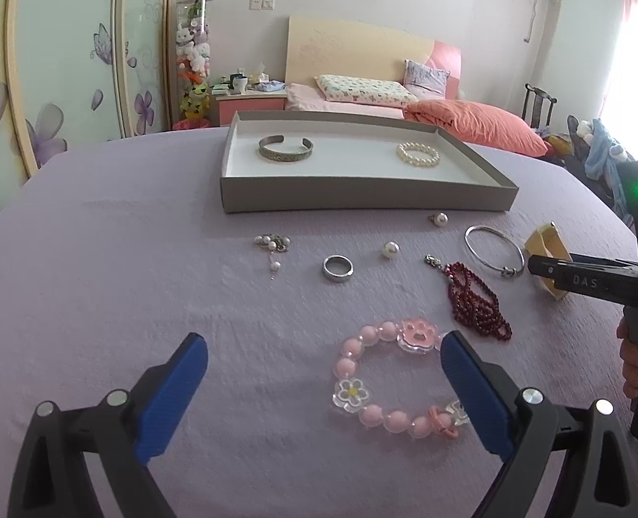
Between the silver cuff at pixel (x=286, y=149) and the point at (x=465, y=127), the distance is 114.6 cm.
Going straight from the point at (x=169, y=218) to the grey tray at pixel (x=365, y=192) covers 17.5 cm.
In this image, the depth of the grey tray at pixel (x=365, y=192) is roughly 25.4 cm.
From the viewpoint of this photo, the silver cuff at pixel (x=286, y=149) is 34.8 cm away.
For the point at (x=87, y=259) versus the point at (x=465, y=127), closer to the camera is the point at (x=87, y=259).
